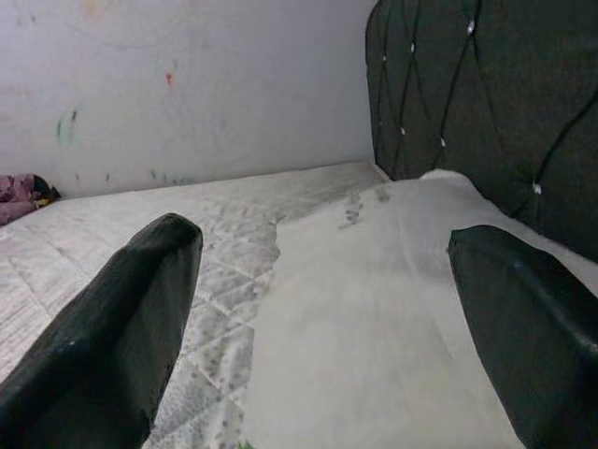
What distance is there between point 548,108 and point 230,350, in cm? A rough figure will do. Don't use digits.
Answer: Forty-seven centimetres
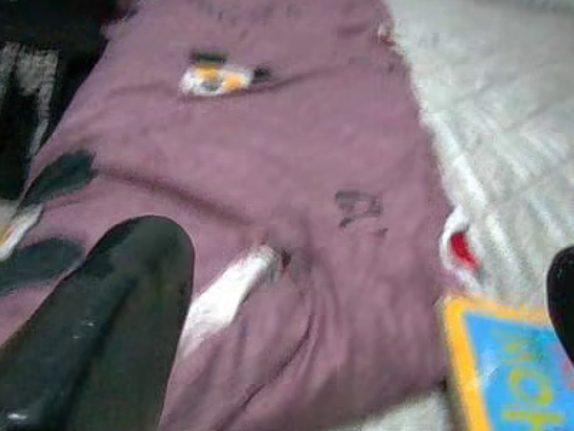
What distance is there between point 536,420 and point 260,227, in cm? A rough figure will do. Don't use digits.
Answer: Twenty-five centimetres
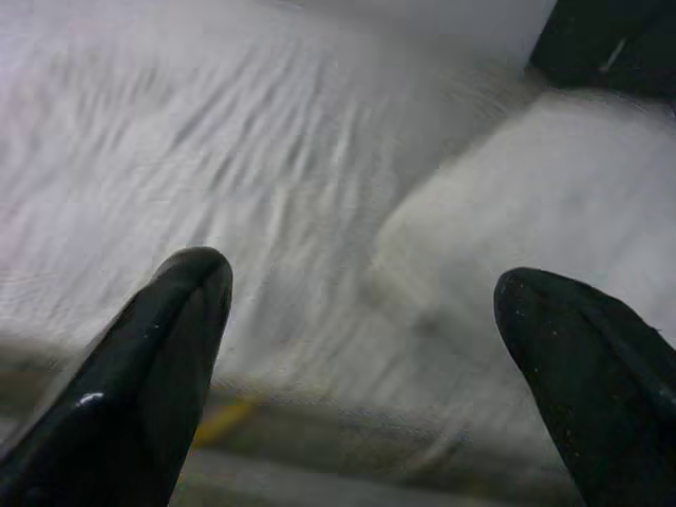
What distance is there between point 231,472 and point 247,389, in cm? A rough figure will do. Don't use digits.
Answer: Six centimetres
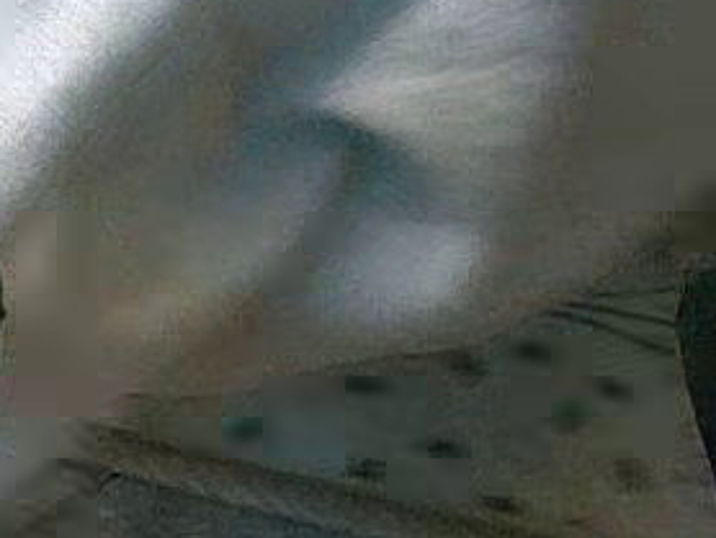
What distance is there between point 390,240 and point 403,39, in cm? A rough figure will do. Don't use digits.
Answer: Two centimetres
